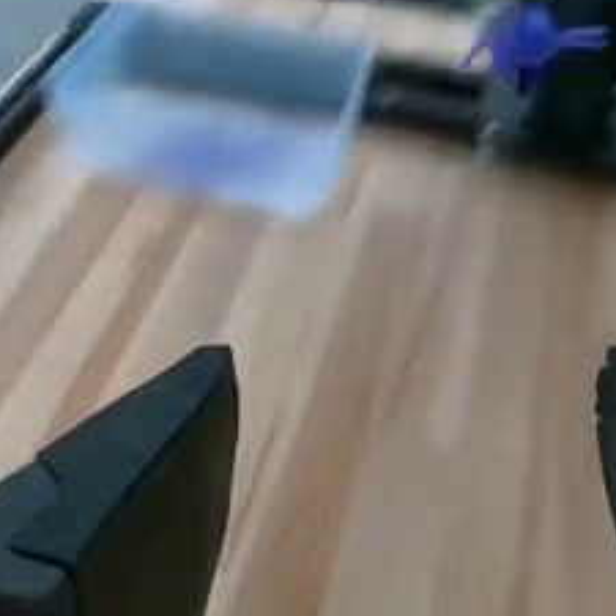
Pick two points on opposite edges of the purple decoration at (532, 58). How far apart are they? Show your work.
Actual span ≈ 2.1 cm
Edge pixels: (522, 90), (547, 11)
Span in the image = √((547 - 522)² + (90 - 11)²) = 83 px
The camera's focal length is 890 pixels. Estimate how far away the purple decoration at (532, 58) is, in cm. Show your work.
Distance = focal length · actual span / span in the image = 890 · 2.1 / 83 = 22.5 cm
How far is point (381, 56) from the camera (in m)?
0.68
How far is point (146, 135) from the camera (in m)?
0.55
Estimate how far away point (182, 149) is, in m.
0.55
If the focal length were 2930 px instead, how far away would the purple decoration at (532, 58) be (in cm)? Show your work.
Distance = focal length · actual span / span in the image = 2930 · 2.1 / 83 = 74.1 cm
